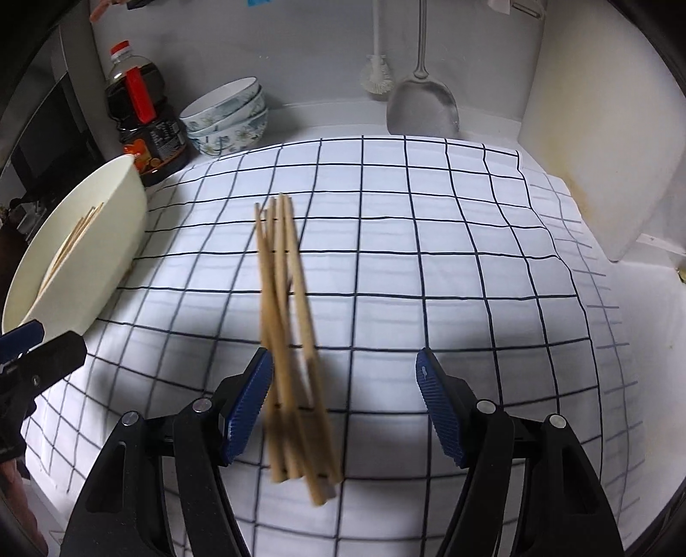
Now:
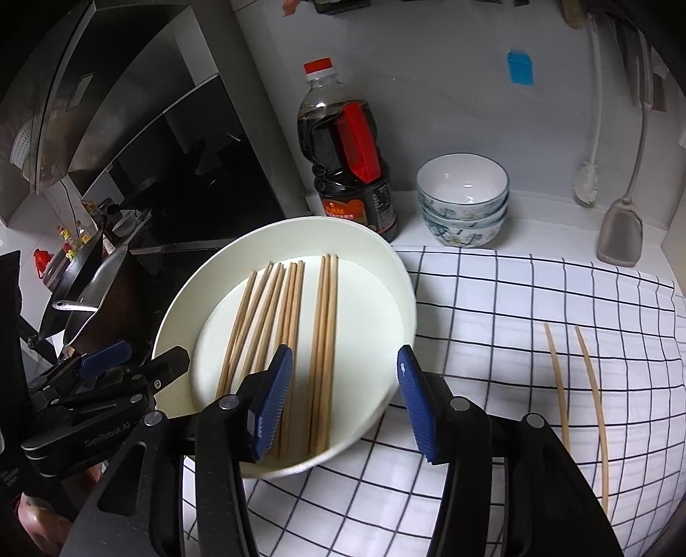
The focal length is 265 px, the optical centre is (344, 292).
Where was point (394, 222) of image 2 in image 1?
[181, 152]
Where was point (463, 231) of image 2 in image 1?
[209, 137]
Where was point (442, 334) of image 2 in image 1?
[177, 224]
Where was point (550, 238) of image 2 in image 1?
[335, 135]
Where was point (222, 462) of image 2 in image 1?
on the gripper
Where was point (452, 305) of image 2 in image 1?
[194, 200]
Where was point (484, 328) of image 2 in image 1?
[214, 211]
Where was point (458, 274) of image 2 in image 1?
[206, 175]
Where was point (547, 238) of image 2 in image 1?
[330, 135]
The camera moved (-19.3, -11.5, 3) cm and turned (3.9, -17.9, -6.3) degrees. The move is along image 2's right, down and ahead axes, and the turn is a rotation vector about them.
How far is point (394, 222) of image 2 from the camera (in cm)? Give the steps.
Same point in image 1: (181, 152)
Lens distortion: too large to triangulate
Depth ≈ 35.7 cm
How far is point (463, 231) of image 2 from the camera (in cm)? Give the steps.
Same point in image 1: (209, 137)
Lens distortion: too large to triangulate
Depth ≈ 27.3 cm
